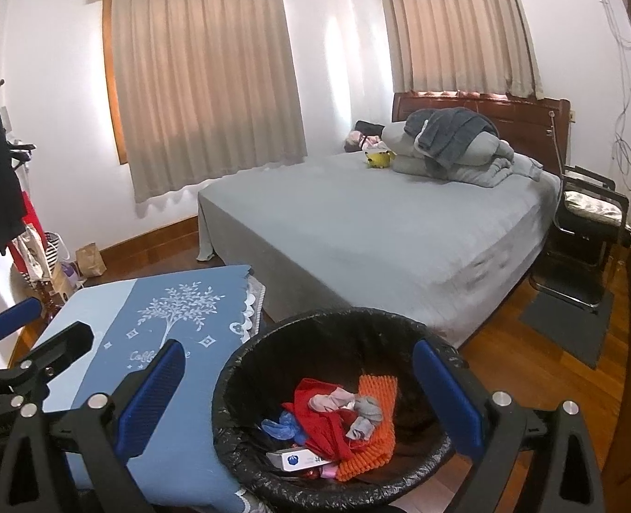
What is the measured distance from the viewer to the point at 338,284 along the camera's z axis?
70.8 cm

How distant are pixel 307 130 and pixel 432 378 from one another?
2945 mm

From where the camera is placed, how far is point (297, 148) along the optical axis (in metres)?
2.64

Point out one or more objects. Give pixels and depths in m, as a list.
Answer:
- wooden floor (526, 369): 0.808 m
- red wrapper (322, 420): 0.398 m
- trash bin (248, 360): 0.408 m

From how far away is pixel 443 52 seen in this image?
6.099ft

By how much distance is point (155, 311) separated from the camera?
55.0 cm

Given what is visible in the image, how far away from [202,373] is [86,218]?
2265mm

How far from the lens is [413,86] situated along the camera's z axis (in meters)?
2.32

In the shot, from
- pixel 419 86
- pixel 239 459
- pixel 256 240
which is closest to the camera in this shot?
pixel 239 459

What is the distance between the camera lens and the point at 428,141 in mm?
1277

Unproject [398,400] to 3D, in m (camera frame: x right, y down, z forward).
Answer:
(0.137, 0.232, 0.407)

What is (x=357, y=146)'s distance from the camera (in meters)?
2.87

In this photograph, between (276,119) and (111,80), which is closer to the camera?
(111,80)

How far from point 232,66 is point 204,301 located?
2.31 meters

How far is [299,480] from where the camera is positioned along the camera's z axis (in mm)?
297

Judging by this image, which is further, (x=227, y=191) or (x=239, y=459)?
(x=227, y=191)

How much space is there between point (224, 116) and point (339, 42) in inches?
65.70

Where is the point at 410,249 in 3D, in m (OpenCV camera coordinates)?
(0.264, -0.020, 0.762)
